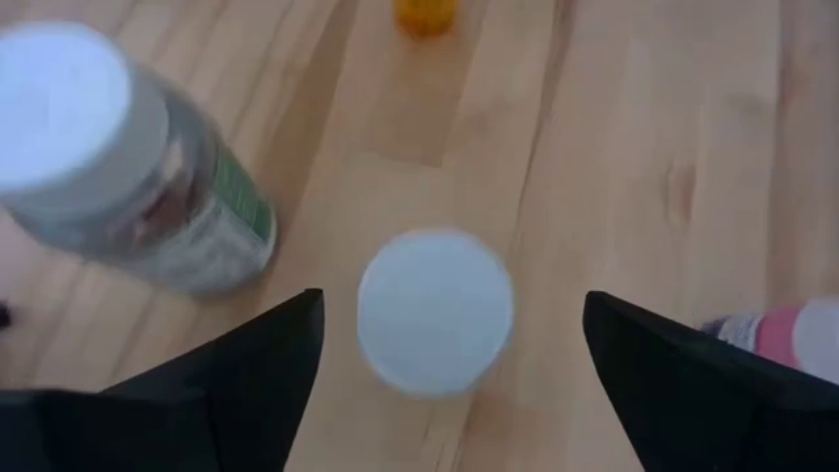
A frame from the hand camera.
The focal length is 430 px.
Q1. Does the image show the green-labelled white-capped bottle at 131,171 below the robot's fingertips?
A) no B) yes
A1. A) no

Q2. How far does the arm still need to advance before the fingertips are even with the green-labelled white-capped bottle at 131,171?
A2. 1.5 centimeters

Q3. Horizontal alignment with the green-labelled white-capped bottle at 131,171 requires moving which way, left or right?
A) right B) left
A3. B) left

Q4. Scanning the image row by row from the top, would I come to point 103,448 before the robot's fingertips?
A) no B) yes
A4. A) no

